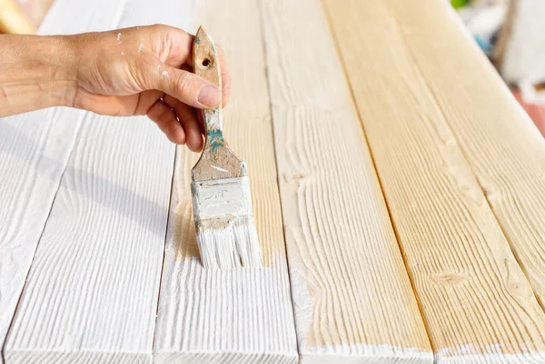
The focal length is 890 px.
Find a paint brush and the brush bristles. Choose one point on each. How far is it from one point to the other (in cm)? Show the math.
Paint brush: pixel (220, 184), depth ≈ 72.9 cm
Brush bristles: pixel (229, 243), depth ≈ 74.2 cm
Gap across the image ≈ 5.0 cm
Depth gap = 74.2 - 72.9 = 1.3 cm
Total distance = √(gap across the image² + depth gap²) = √(5.0² + 1.3²) = 5.2 cm
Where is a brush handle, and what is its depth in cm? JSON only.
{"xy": [213, 118], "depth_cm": 75.5}
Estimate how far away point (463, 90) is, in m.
0.98
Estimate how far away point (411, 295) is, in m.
0.73
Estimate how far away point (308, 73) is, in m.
1.02
